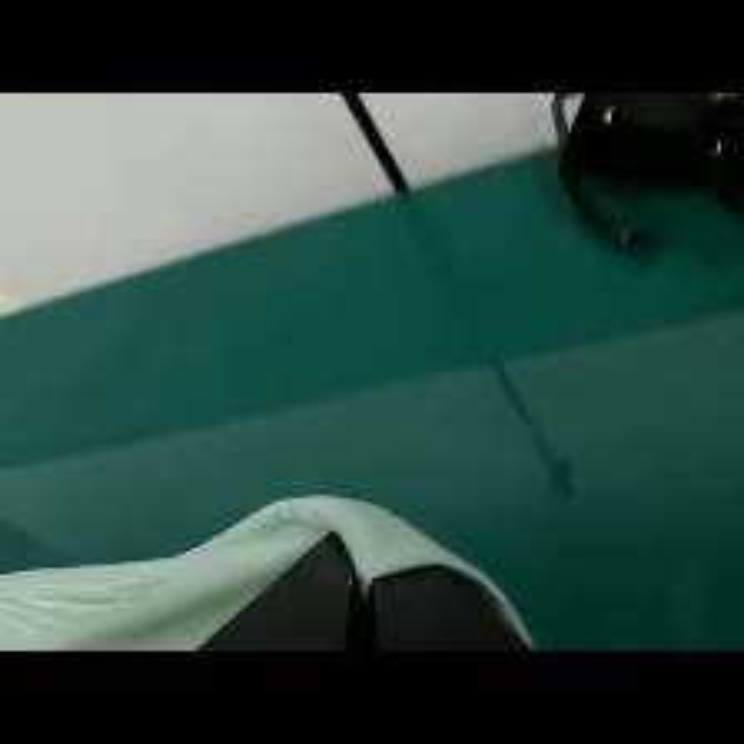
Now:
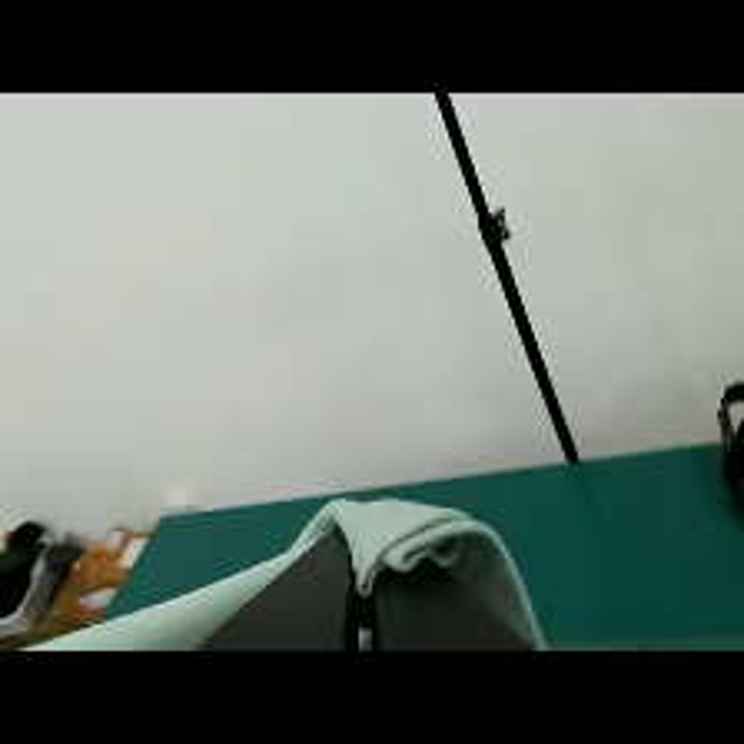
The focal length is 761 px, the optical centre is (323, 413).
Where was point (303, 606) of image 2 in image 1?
on the gripper
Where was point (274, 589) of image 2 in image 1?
on the gripper
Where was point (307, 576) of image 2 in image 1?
on the gripper
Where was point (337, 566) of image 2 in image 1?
on the gripper
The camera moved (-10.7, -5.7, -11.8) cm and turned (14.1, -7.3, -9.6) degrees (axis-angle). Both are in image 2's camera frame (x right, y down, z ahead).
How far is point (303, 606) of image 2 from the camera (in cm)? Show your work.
Match in image 1: it moves with the camera, so can't triangulate
Depth ≈ 12.0 cm
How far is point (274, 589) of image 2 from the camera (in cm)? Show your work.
Match in image 1: it moves with the camera, so can't triangulate
Depth ≈ 12.6 cm
